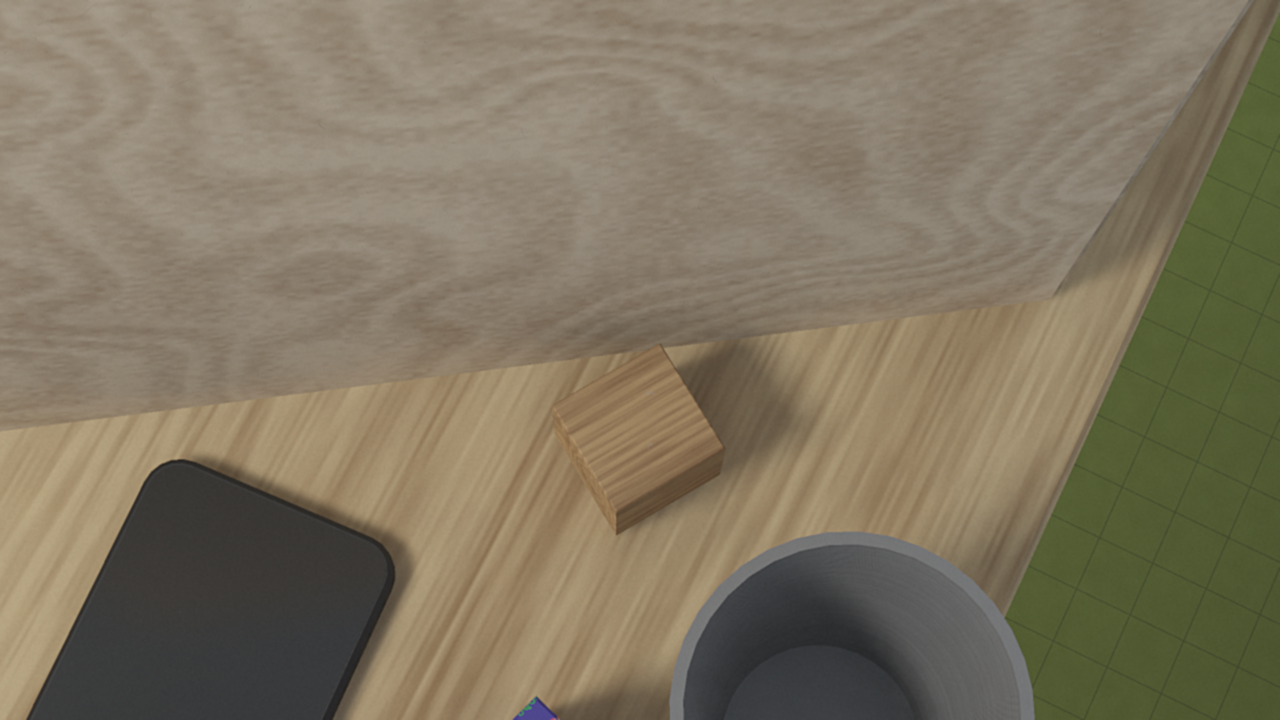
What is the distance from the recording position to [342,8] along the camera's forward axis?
364mm

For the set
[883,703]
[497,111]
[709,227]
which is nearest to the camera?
[497,111]

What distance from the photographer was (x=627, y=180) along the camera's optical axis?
0.464 metres

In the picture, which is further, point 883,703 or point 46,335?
point 883,703

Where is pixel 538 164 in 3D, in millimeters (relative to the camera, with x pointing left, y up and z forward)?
(21, 40, 448)

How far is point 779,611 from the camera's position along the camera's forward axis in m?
0.537

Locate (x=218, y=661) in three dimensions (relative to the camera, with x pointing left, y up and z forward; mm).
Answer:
(108, -77, 566)

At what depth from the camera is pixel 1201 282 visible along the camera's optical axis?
4.396ft

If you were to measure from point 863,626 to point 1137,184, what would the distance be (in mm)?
154

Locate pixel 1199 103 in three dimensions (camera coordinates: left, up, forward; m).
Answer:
(-0.157, 0.072, 0.618)

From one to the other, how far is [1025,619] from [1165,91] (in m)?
0.862

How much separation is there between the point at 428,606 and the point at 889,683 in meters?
0.122

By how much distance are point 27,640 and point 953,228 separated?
0.262m

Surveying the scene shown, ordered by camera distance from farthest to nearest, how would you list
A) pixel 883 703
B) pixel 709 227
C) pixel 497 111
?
pixel 883 703
pixel 709 227
pixel 497 111

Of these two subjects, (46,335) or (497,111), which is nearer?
(497,111)

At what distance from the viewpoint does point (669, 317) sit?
569 mm

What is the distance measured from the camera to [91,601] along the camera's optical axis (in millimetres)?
569

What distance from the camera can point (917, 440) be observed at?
591 millimetres

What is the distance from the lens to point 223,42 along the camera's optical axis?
0.371 m

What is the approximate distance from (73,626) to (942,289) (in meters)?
0.242

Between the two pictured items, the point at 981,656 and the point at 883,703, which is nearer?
the point at 981,656

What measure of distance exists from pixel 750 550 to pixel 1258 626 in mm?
784

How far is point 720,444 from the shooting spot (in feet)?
1.829
